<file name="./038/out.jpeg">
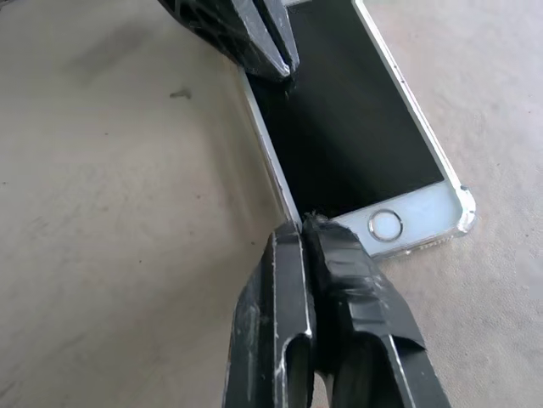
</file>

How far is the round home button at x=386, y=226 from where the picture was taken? Maybe 10.3 centimetres.
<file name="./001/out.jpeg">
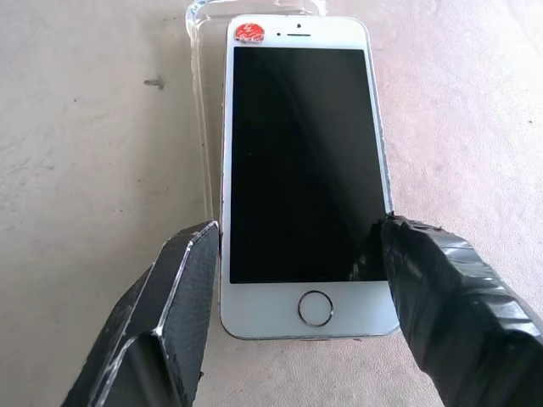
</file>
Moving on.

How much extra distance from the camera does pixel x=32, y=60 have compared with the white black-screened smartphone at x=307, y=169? 2.8 centimetres behind.
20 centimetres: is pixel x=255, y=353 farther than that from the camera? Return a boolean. false
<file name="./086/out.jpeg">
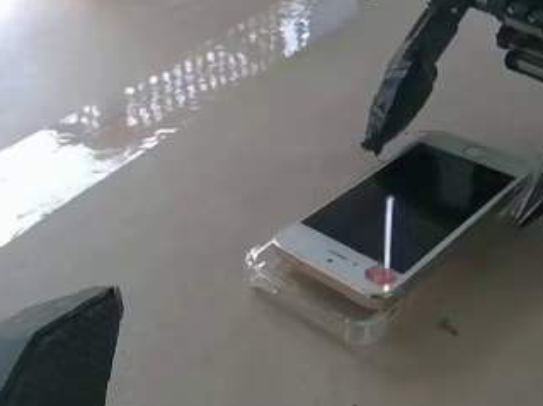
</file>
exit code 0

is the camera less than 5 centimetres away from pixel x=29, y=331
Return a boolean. false
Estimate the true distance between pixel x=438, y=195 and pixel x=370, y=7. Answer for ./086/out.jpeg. Around 25.2 centimetres.
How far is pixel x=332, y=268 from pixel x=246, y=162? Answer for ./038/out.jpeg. Roughly 6.5 centimetres in a straight line.
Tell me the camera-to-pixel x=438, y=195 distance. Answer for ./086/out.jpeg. Depth: 28.5 centimetres.
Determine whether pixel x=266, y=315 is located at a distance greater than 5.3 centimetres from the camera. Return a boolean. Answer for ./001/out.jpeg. true
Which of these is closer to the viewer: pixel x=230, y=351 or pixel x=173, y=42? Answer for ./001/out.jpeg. Pixel x=230, y=351 is closer.
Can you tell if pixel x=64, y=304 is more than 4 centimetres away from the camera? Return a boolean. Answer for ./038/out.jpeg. true
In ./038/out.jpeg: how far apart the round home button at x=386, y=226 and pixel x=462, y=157 About 4.4 centimetres.
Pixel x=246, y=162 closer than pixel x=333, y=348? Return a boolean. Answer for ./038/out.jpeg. false
